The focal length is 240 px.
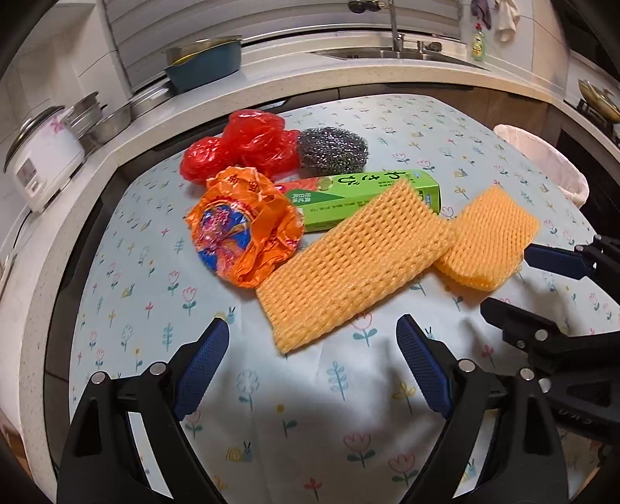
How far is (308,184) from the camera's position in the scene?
20.2 centimetres

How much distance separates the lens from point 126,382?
60mm

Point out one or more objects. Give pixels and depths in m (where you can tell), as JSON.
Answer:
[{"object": "crumpled orange plastic bag", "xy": [242, 227], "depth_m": 0.177}, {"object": "steel wool scourer", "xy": [333, 149], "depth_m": 0.208}, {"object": "green detergent bottle", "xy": [479, 43]}, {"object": "bunched red plastic bag", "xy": [248, 145], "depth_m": 0.215}, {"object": "green carton", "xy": [372, 194], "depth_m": 0.174}]

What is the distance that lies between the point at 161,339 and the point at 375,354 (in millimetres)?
163

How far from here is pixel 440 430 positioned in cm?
9.2

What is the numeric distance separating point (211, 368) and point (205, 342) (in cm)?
1.3

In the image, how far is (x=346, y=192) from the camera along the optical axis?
0.18 m

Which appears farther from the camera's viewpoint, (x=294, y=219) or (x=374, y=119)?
(x=374, y=119)

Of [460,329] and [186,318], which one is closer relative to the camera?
[460,329]

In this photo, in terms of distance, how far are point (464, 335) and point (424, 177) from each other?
0.419ft

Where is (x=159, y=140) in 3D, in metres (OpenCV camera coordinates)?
(-0.299, -0.220, 0.363)

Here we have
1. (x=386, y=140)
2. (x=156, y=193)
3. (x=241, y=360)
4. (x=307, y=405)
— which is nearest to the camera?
(x=307, y=405)

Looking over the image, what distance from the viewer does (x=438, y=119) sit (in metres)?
0.31

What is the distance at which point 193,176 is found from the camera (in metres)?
0.24

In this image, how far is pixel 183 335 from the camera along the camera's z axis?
0.518ft

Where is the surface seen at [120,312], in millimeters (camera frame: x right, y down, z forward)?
(-194, 62, 180)

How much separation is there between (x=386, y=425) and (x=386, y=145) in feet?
0.94

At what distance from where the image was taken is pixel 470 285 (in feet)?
0.41
